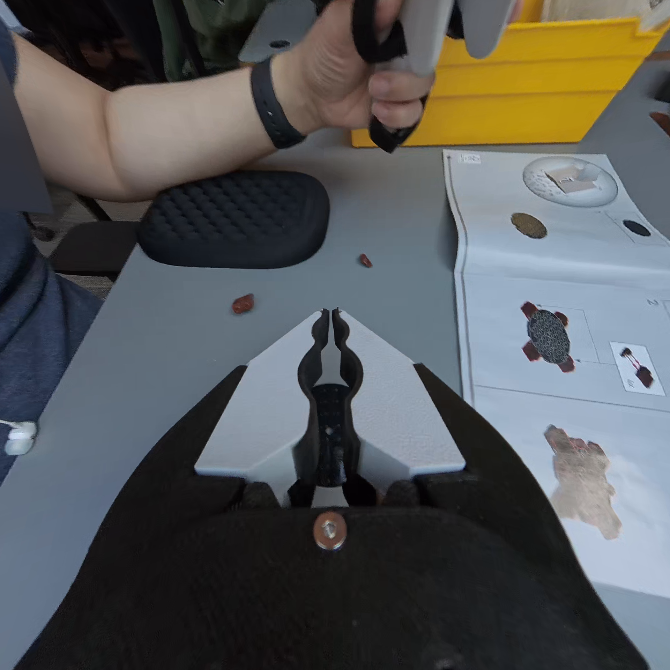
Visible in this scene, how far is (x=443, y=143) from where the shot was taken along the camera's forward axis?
33.6 centimetres

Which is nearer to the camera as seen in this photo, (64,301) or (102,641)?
(102,641)

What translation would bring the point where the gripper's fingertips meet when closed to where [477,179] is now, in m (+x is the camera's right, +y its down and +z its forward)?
(0.155, -0.155, 0.151)

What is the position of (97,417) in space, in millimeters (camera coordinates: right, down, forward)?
(-166, 58, 197)

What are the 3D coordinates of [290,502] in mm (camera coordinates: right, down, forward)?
(-26, 99, 166)

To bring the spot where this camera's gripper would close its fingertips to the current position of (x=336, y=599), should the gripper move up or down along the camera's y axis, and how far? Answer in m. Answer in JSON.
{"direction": "down", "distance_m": 0.053}

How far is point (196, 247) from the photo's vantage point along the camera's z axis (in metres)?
0.251

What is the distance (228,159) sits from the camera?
0.902ft

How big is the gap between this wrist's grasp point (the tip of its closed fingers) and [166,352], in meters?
0.149

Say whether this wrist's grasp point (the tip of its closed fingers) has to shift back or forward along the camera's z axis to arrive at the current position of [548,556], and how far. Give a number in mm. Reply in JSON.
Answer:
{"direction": "back", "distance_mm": 103}

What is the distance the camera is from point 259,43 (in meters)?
0.503

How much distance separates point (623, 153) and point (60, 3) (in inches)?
113.18

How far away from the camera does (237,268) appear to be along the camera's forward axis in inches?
10.22

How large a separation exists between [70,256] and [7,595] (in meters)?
0.399

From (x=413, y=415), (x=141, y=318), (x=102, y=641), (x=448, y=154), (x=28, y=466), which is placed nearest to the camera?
(x=102, y=641)

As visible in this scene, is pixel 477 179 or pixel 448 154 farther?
pixel 448 154

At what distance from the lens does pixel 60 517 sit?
0.168 metres

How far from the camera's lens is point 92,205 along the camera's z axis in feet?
2.125

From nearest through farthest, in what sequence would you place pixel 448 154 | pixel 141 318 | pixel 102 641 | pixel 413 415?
pixel 102 641 → pixel 413 415 → pixel 141 318 → pixel 448 154

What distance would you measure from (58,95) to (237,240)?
193 millimetres

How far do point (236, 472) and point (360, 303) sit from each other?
0.607 feet

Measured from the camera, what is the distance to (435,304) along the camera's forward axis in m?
0.230

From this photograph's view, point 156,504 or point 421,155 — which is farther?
point 421,155

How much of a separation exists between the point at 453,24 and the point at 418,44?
0.053 m

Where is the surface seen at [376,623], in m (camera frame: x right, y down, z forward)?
(0.006, 0.041, 0.040)

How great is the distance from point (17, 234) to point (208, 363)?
182 mm

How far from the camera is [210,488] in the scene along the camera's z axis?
0.199 ft
